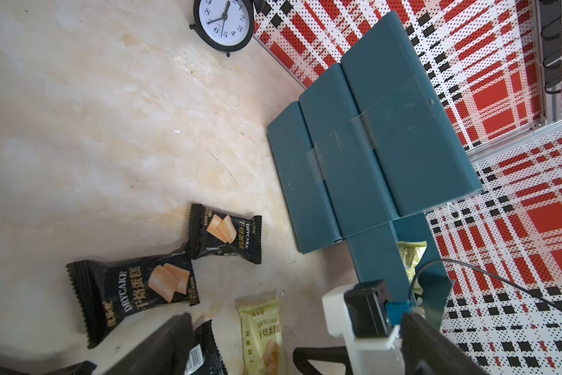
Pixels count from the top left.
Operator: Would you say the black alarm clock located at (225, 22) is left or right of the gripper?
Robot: Left
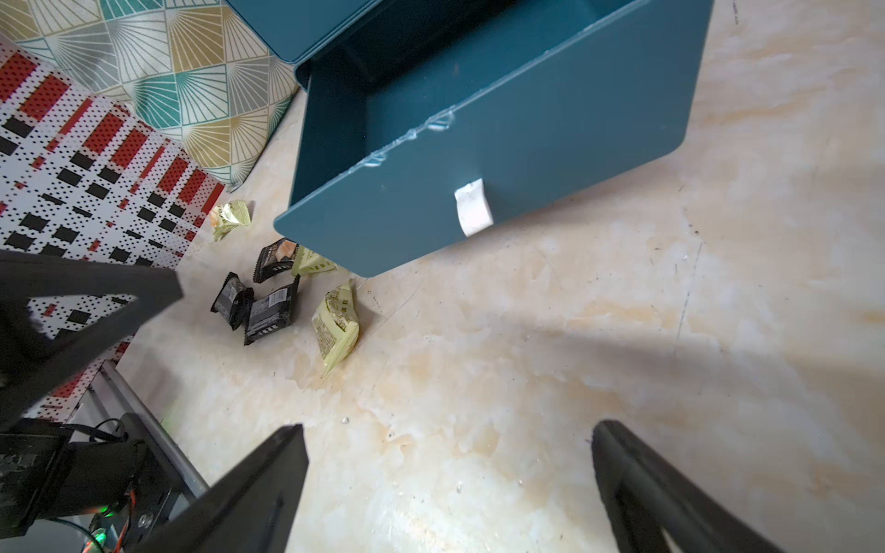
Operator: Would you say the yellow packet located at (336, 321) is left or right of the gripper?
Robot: Left
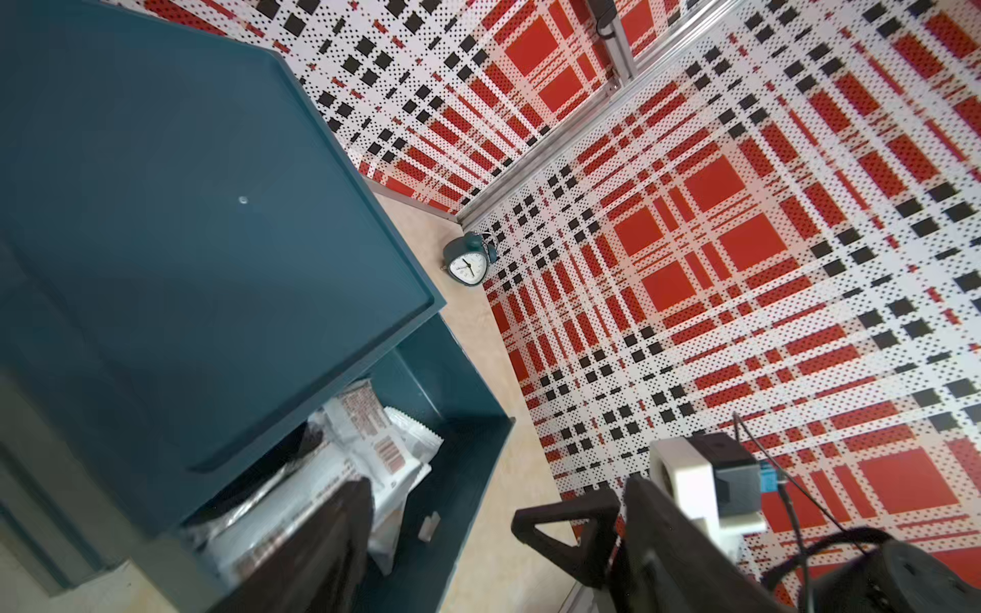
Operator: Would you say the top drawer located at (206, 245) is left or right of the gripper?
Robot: Left
